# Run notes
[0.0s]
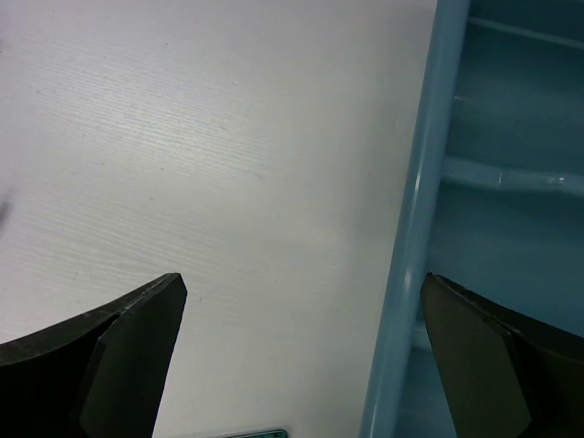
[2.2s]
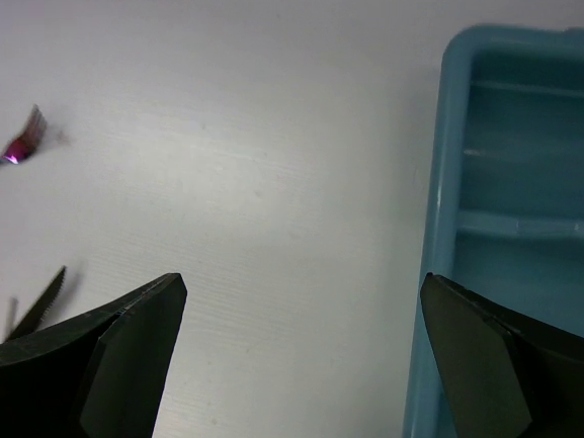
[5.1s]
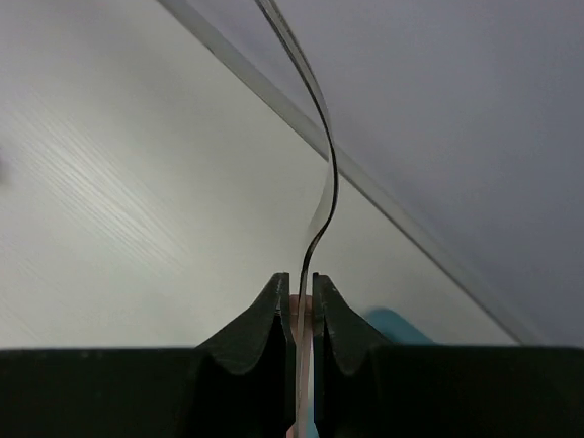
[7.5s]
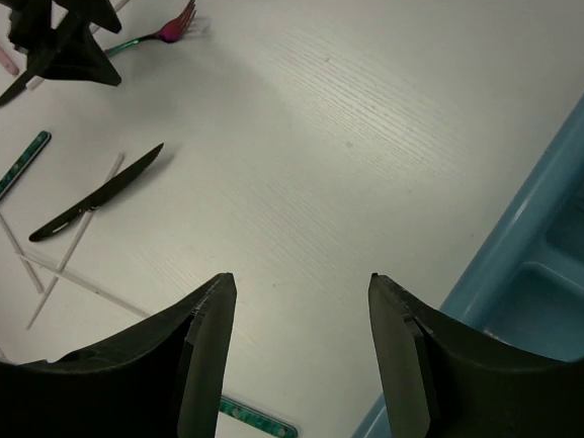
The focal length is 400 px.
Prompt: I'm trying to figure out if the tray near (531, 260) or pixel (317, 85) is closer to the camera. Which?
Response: The tray near (531, 260).

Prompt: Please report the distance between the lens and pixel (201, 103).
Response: 411 millimetres.

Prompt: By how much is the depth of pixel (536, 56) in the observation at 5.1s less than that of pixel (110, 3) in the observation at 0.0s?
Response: 59 millimetres.

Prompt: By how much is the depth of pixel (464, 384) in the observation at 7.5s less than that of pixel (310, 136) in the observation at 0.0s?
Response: 272 millimetres.

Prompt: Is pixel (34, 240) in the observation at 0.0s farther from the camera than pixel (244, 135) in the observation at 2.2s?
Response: No.

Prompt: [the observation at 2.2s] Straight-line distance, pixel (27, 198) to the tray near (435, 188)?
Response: 372 millimetres.

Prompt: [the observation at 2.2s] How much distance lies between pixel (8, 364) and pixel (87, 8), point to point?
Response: 449 millimetres.

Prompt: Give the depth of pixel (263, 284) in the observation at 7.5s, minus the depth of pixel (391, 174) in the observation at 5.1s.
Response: -106 millimetres.

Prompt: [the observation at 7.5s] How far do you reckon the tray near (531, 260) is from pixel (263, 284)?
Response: 215 millimetres.

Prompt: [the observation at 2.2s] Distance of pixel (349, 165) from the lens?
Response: 365 millimetres.

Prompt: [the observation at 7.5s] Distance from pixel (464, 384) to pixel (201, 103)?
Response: 397 millimetres.

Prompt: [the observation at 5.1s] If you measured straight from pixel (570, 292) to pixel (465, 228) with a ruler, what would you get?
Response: 126 millimetres.

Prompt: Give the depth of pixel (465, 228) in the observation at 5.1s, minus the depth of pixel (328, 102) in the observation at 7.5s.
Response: 90 millimetres.

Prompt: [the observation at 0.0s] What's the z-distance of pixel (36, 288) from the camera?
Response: 317 millimetres.

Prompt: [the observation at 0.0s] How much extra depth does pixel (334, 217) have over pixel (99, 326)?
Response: 234 millimetres.

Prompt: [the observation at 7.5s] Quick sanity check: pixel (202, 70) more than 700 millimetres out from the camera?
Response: No.

